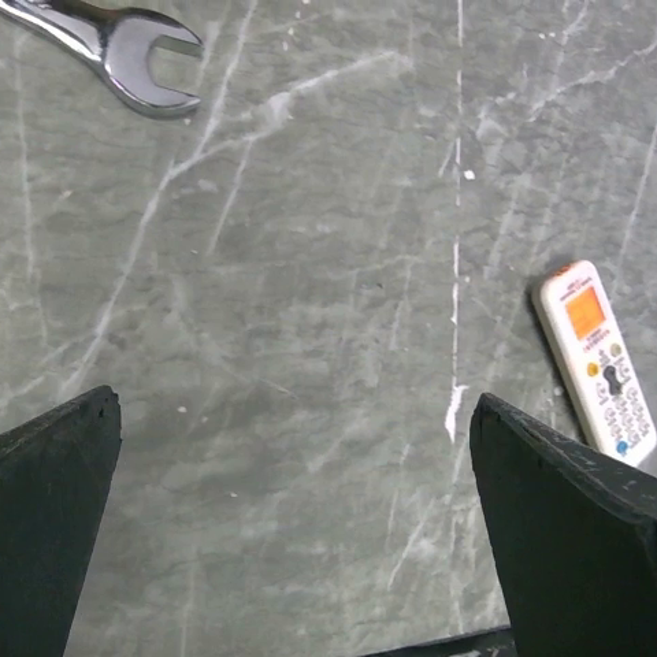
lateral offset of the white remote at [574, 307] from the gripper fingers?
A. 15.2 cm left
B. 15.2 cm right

B

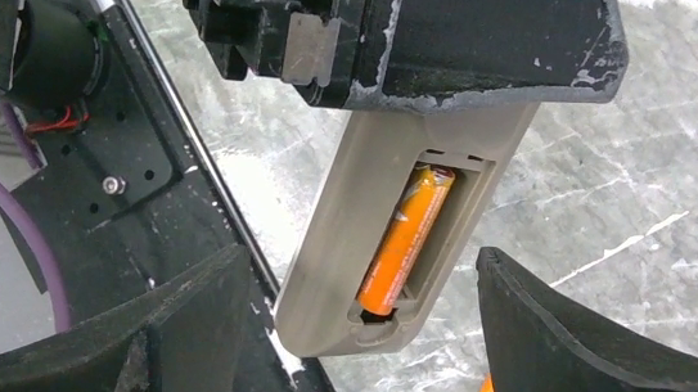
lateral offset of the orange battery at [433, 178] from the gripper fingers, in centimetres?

1.9 cm right

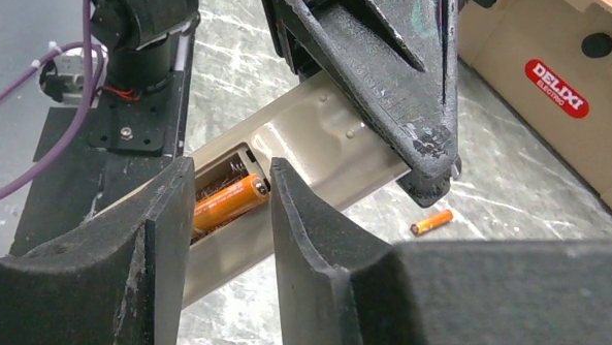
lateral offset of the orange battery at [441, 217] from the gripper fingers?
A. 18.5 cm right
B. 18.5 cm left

A

